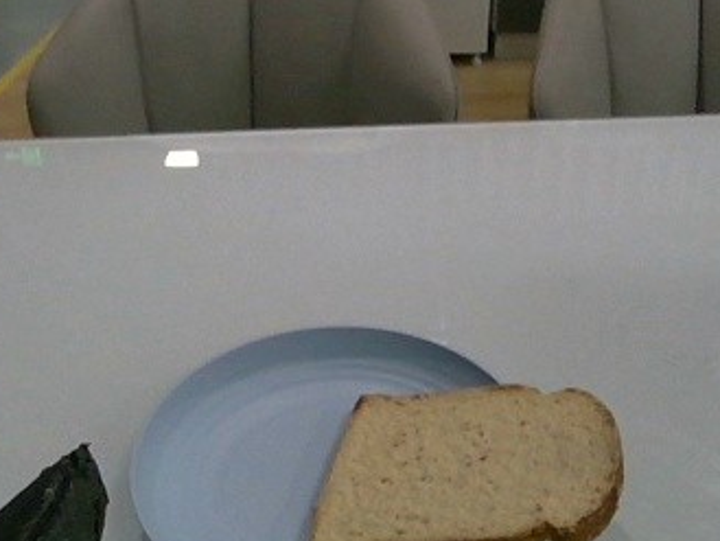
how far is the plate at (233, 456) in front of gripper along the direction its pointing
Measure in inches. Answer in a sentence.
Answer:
That'd be 10.4 inches.
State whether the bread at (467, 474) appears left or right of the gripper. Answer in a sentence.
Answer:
I'd say right.
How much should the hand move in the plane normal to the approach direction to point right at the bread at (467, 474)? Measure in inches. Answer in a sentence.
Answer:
Shift 1.7 inches right and 8.5 inches down.
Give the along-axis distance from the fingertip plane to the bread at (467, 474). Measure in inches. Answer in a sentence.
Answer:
The bread at (467, 474) is 8.6 inches ahead.
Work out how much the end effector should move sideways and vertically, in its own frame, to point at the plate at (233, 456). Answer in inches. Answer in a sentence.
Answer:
Go 2.8 inches left and 9.8 inches down.
